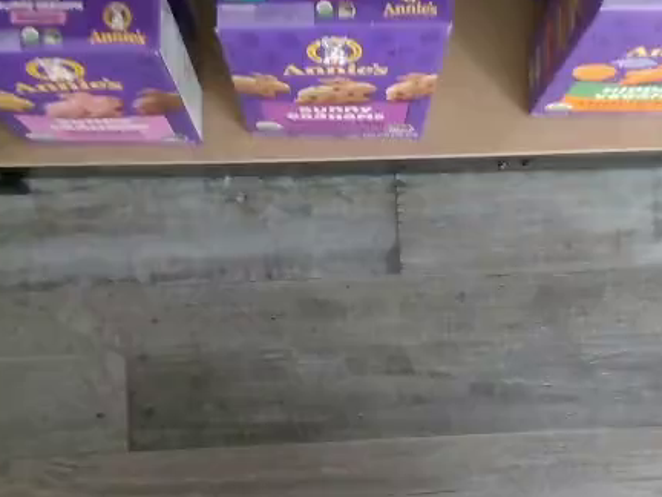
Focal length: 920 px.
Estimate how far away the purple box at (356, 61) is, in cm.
58.2
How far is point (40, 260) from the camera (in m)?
0.806
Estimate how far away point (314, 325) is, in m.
0.799
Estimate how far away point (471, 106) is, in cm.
74.2
